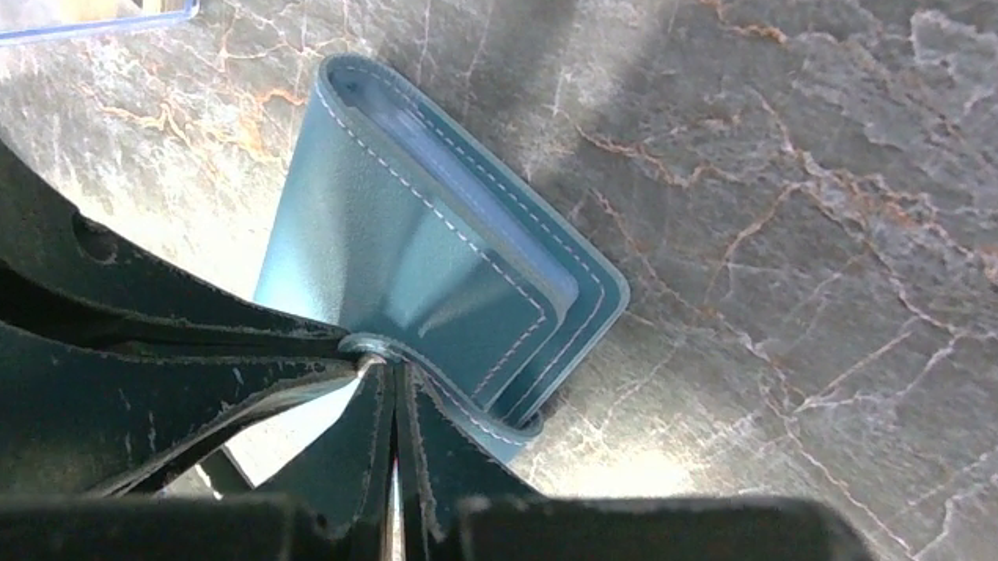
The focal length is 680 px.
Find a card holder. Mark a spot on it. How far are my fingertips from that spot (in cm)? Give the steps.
Where the fingertips would meet: at (396, 371), depth ≈ 14.9 cm
Card holder: at (426, 255), depth ≈ 13.7 cm
Ahead = object depth − fingertip depth = 13.7 − 14.9 = -1.2 cm
Right of the fingertips ≈ 0.6 cm
Down from the fingertips ≈ -2.5 cm
Straight-line distance = √(ahead² + right² + down²) = √((-1.2)² + 0.6² + (-2.5)²) = 2.8 cm
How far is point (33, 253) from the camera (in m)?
0.08
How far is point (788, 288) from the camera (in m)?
0.11
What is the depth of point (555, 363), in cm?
13.5
